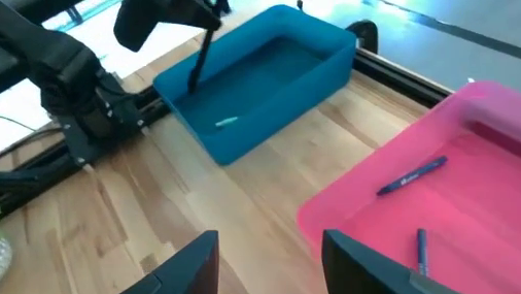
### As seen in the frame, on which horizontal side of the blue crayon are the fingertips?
Left.

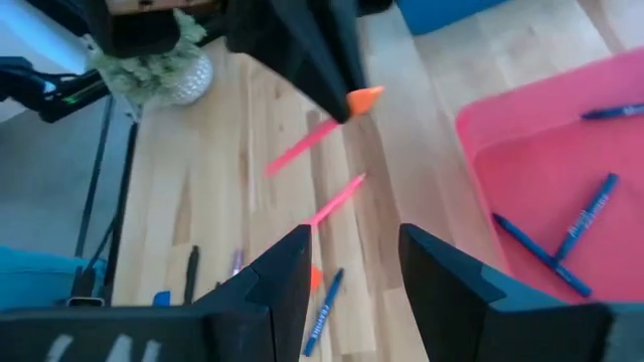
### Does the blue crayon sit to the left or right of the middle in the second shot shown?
Right.

